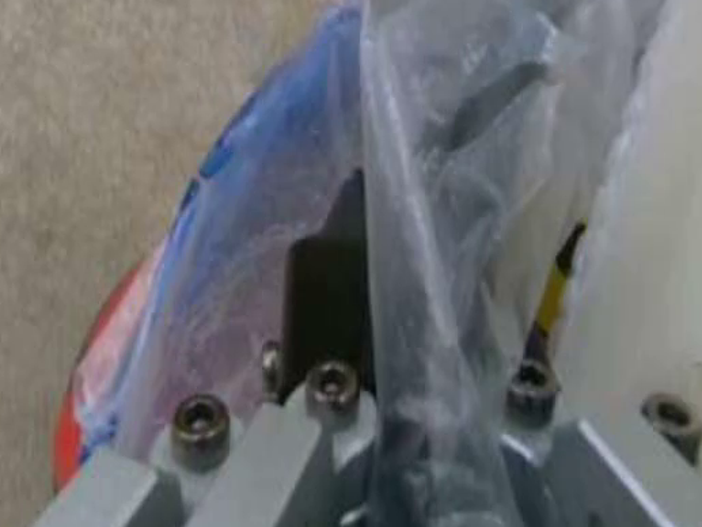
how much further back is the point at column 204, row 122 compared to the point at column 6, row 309 5 inches
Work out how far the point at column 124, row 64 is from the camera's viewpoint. 22 inches
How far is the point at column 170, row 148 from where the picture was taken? 22 inches
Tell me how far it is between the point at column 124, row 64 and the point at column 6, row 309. 8 inches
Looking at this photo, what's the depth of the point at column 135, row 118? 22 inches
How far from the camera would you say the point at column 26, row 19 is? 21 inches
